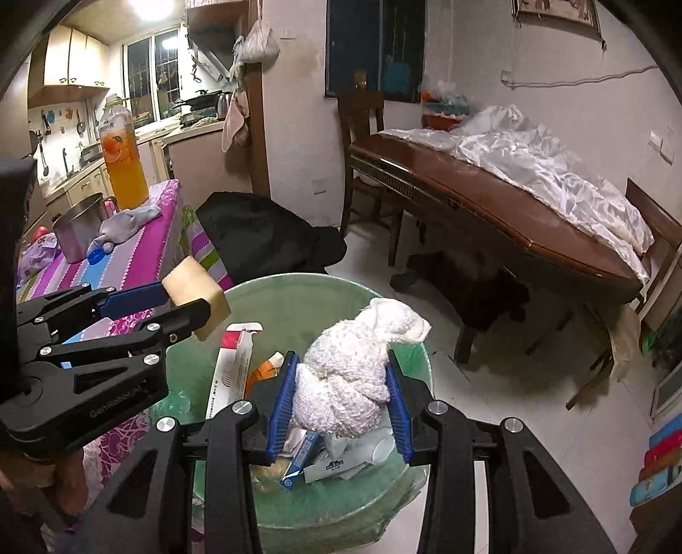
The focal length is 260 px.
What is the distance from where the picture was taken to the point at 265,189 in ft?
4.730

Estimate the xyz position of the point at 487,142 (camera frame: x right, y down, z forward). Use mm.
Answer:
(520, -524, 707)

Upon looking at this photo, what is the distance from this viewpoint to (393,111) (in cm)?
143.5

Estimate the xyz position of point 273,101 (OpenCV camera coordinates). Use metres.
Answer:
(-0.357, -1.004, 1.085)

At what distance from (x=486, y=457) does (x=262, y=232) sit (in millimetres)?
1364

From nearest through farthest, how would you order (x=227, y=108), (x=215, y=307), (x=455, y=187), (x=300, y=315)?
(x=215, y=307), (x=300, y=315), (x=455, y=187), (x=227, y=108)

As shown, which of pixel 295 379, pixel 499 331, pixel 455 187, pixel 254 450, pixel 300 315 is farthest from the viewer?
pixel 499 331

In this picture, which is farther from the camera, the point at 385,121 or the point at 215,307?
the point at 385,121

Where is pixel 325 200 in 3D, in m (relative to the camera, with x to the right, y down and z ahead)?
(-0.099, -0.596, 1.647)

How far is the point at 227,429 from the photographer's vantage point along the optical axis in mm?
63

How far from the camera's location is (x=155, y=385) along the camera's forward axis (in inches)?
3.26

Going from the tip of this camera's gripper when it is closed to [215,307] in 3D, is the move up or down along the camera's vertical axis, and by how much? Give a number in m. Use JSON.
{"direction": "up", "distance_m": 0.026}

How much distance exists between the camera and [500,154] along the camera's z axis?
613mm

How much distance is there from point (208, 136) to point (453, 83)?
168.8 cm

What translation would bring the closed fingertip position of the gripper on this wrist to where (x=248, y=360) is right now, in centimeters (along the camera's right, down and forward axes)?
(-9.4, 3.3, 11.7)

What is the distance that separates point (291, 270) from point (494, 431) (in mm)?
1288

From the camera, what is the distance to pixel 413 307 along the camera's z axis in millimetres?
1242

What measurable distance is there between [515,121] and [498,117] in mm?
114

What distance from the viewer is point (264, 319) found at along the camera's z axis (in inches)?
11.58

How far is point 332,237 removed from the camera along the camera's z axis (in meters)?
1.608

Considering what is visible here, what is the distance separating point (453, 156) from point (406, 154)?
0.536 feet

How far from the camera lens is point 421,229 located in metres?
1.692

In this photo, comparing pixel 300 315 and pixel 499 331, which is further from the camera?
pixel 499 331

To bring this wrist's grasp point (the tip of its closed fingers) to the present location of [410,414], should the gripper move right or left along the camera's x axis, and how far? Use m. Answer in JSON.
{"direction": "right", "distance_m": 0.021}

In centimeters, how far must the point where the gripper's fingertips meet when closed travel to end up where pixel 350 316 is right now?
16.3

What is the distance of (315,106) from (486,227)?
129.6 cm
